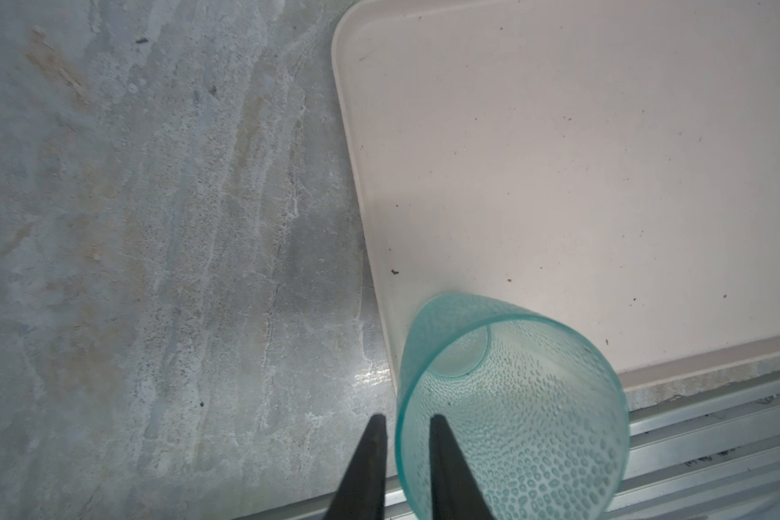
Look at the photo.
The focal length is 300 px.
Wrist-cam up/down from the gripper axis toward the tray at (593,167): up
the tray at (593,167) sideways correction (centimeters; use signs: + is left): -13.1
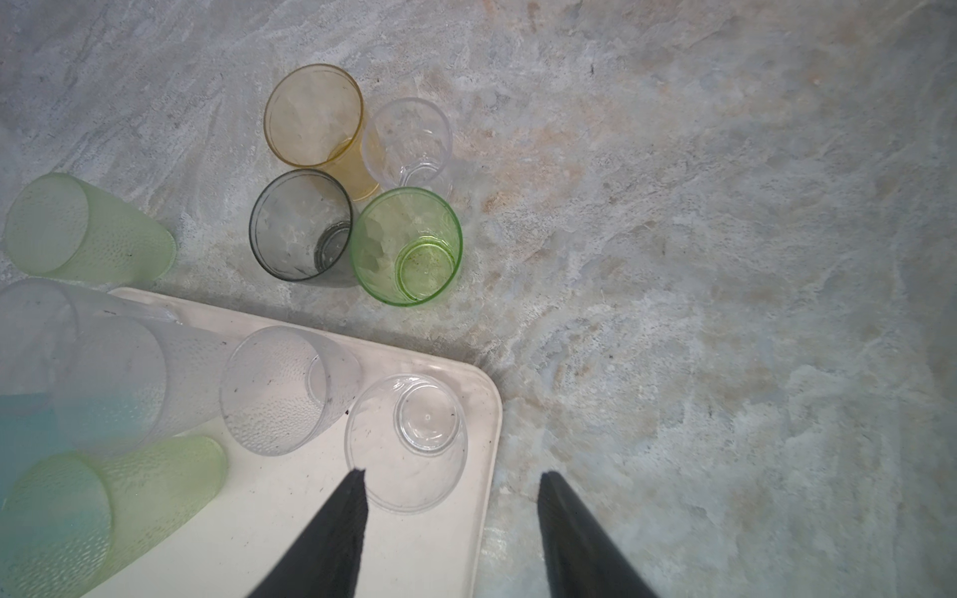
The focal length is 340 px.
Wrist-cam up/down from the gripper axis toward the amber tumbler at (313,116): up
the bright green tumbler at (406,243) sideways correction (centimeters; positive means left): +3.7
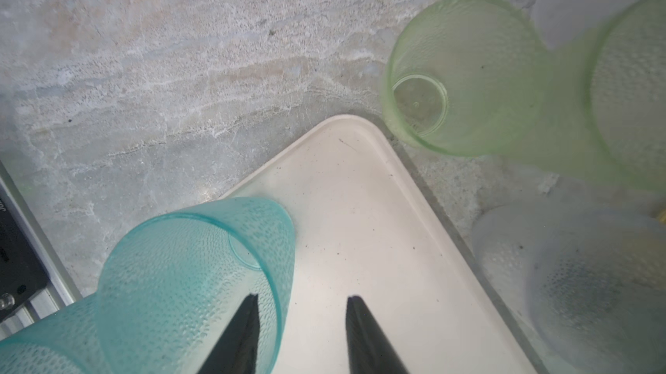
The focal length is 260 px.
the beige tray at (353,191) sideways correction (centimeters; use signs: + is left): -4.2
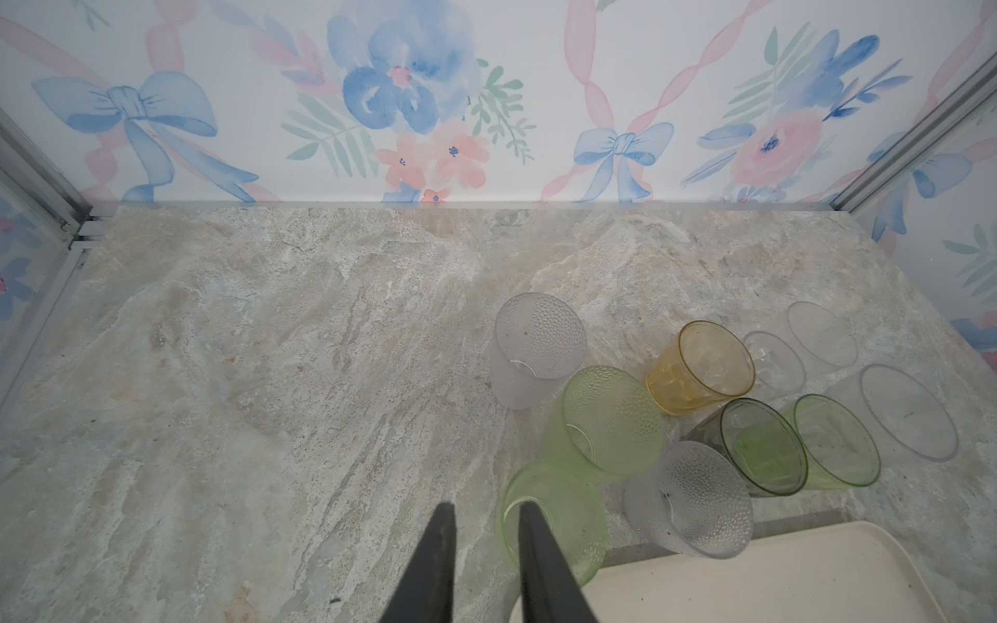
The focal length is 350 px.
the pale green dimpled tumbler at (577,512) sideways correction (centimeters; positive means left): -6.1
